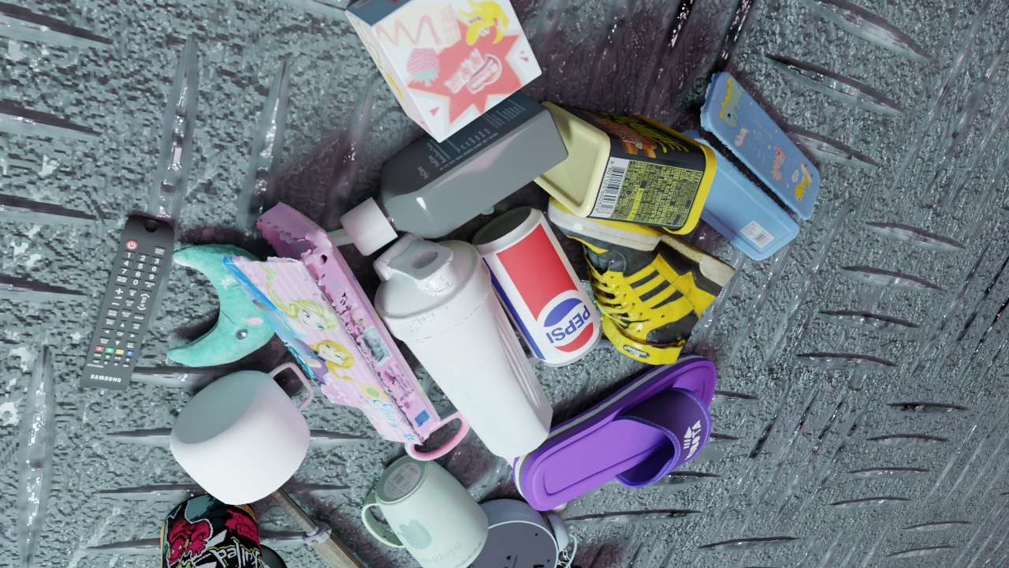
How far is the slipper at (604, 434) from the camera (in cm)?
77.8
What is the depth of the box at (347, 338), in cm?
57.6
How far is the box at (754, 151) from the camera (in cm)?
71.5
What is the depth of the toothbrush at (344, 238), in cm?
60.3
